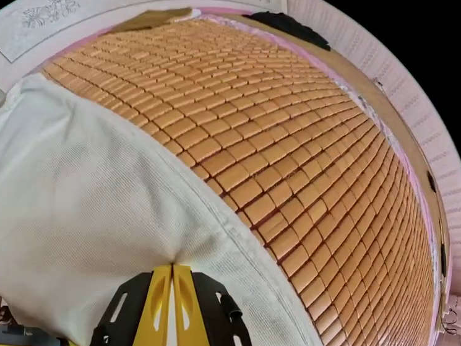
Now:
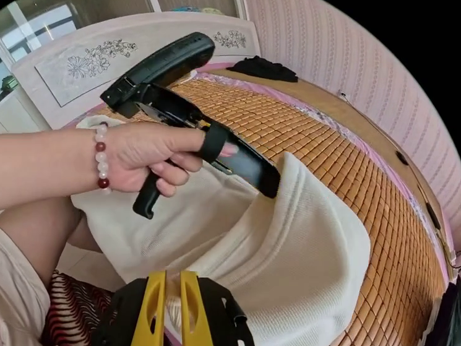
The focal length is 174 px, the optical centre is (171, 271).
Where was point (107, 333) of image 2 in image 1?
on the gripper
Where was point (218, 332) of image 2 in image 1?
on the gripper
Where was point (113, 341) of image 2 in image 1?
on the gripper
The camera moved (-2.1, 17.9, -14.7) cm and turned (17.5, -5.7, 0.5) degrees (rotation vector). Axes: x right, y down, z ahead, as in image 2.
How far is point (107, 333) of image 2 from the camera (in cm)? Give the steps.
Same point in image 1: it moves with the camera, so can't triangulate
Depth by eye ≈ 7.4 cm
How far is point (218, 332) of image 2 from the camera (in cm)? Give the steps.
Same point in image 1: it moves with the camera, so can't triangulate
Depth by eye ≈ 7.5 cm
